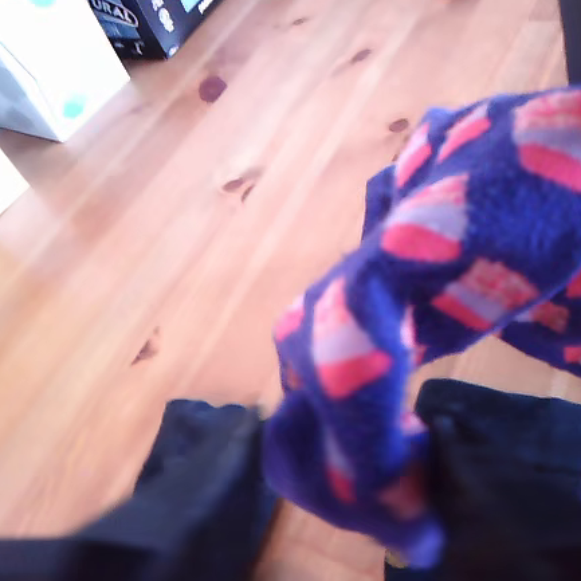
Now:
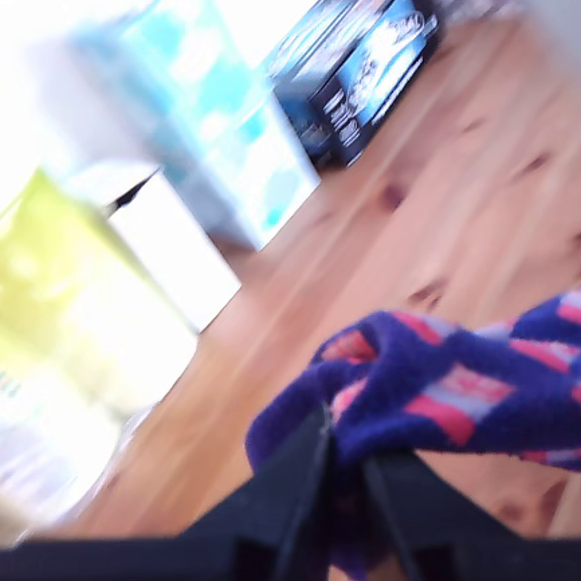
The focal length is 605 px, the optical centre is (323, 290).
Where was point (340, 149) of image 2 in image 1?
[152, 40]
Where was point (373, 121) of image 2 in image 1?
[198, 10]
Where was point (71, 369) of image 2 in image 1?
out of view
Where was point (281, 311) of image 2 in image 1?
[77, 207]
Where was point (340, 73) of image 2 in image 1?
out of view
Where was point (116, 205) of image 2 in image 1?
out of view
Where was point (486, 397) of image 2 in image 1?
moved
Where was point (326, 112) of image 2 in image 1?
out of view
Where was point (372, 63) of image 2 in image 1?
out of view
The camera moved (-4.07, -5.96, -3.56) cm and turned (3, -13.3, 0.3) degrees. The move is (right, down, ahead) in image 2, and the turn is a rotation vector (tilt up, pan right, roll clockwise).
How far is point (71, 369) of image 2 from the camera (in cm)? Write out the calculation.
Match in image 1: out of view, so can't triangulate
Depth ≈ 50.0 cm
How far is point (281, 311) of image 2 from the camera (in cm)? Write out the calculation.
Match in image 1: (77, 207)
Lens distortion: small
Corrected for the turn = (77, 207) rotated by (-3, 13.3, -0.3) degrees = (230, 244)
Parallax in y = 244 − 311 = -67 px
Pixels from centre = 244 − 290 = -46 px
Depth = (focal length × move down − pixels from centre × move ahead) ÷ parallax = (605 × (-5.96) − (-46) × (-3.56)) ÷ (-67) = (-3605.8 − 163.76) ÷ (-67) = -3769.56 ÷ (-67) = 56.3 cm
